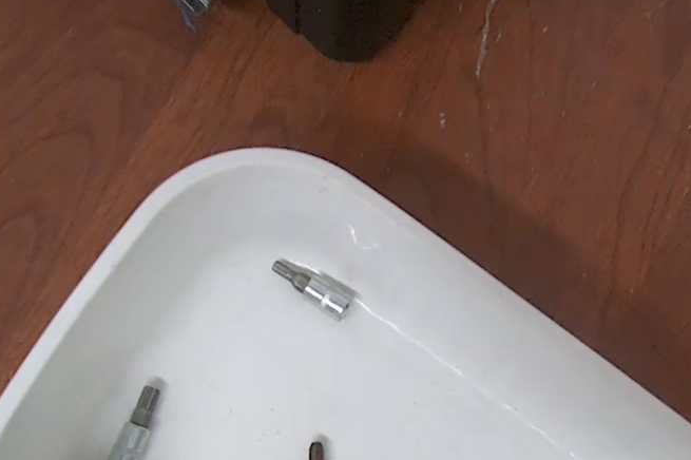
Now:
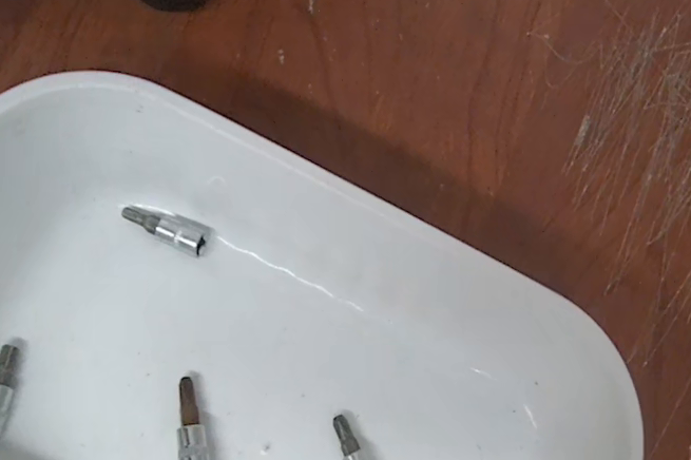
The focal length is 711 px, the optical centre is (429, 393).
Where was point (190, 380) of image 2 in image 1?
[320, 445]
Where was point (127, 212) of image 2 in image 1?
[277, 266]
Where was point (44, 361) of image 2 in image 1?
[181, 405]
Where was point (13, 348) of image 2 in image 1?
[154, 389]
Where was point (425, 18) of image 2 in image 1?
[590, 97]
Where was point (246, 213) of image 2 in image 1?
[396, 288]
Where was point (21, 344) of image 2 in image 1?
[161, 385]
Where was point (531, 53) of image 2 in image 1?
[689, 147]
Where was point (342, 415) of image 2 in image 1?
out of view
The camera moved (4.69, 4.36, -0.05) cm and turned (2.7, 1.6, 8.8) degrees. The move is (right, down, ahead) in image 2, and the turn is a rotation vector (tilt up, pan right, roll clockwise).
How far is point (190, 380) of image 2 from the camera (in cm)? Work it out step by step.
Same point in image 1: (320, 445)
Lens distortion: small
Without the rotation = (320, 445) rotated by (-2.7, -1.6, -8.8) degrees = (311, 497)
Parallax in x = 311 - 190 = 121 px
Pixels from centre = 311 - 429 = -118 px
Depth = (focal length * move right - pixels from centre * move ahead) / parallax = (711 * 4.69 - (-118) * (-0.05)) / 121 = (3334.59 - 5.9) / 121 = 3328.69 / 121 = 27.5 cm
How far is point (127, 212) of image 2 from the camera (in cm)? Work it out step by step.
Same point in image 1: (277, 266)
Lens distortion: small, but non-square pixels can throw off triangulation
Estimated depth: about 28.4 cm
